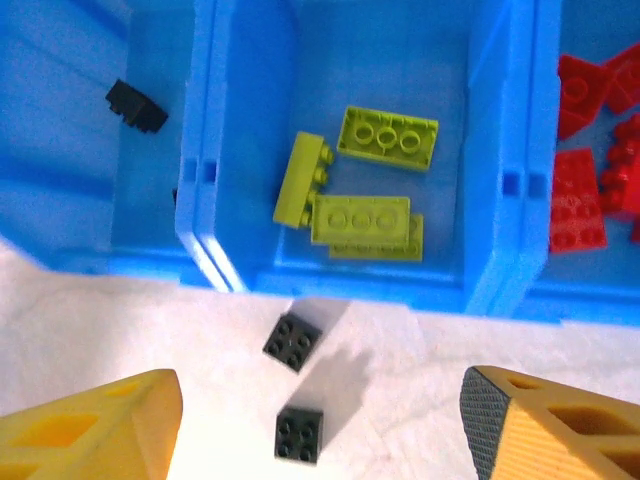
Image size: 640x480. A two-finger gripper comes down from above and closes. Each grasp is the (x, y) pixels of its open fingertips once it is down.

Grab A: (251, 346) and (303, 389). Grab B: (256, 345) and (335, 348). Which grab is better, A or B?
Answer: B

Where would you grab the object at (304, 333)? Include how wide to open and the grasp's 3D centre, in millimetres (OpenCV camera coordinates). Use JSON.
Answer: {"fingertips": [[263, 327], [324, 356]], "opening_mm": 52, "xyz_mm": [-16, 75, 295]}

